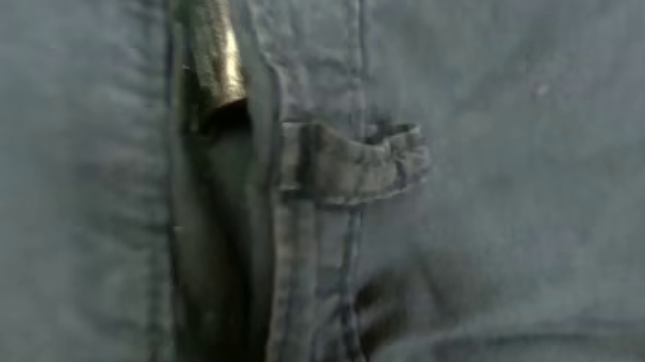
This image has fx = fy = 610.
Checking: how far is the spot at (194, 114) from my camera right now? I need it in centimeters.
Close to 10.6 cm.
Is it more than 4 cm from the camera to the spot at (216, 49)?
Yes.
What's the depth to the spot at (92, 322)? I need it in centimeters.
Looks like 9.9 cm.
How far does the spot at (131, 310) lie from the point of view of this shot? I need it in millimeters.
Around 101 mm.
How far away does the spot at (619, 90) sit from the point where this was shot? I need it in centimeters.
About 17.0 cm.
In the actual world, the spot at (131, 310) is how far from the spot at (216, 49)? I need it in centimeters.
About 4.7 cm.
